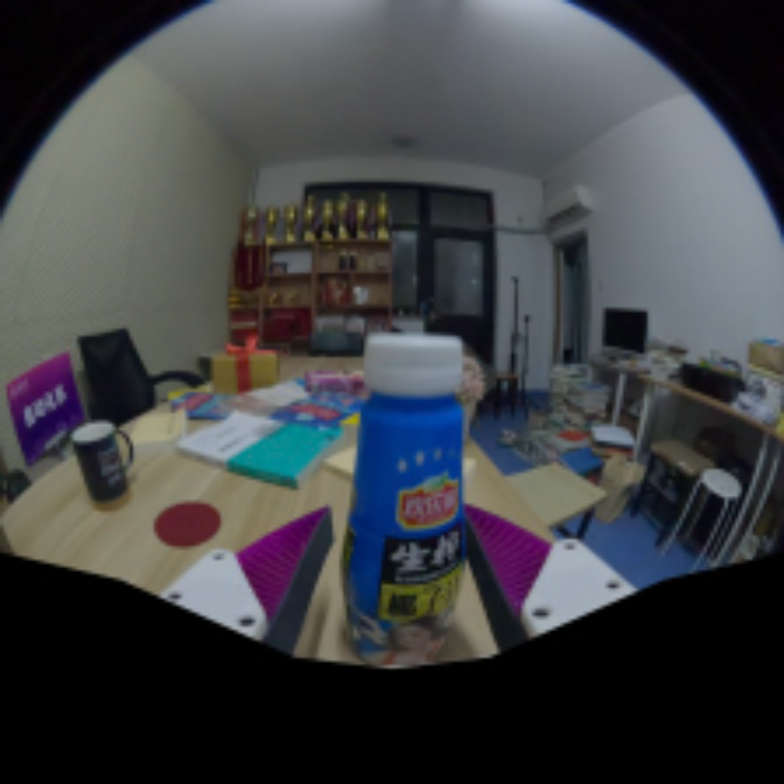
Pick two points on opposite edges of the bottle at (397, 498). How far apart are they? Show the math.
Physical size ~ 3.9 cm
Edge pixels: (355, 498), (460, 498)
Size in the image = 460 - 355 = 105 px
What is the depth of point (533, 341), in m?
3.54
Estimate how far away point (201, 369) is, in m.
2.52
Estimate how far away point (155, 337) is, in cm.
176.5
